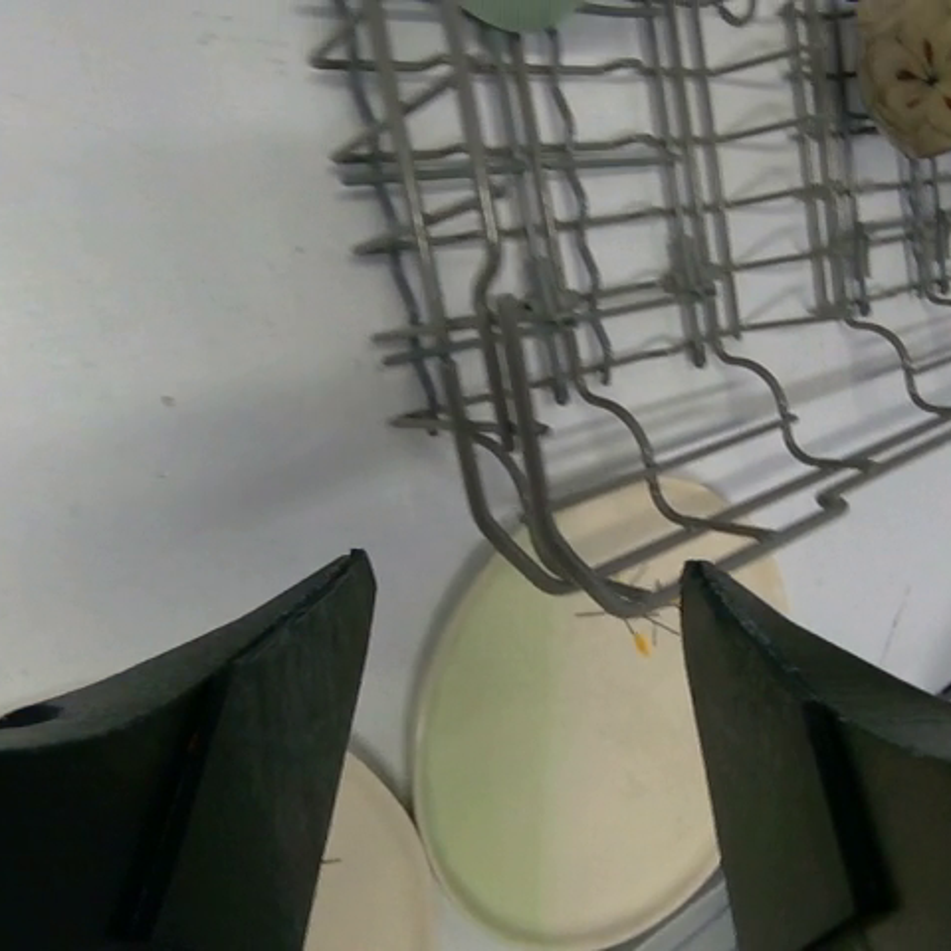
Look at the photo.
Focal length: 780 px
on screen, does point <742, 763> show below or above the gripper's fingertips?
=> Below.
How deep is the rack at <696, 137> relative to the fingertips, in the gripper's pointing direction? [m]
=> Approximately 0.259 meters.
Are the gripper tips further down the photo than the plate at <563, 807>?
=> No.
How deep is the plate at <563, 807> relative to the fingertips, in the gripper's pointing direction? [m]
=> Approximately 0.022 meters.
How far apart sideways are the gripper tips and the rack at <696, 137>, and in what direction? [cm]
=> 6.6 centimeters right.
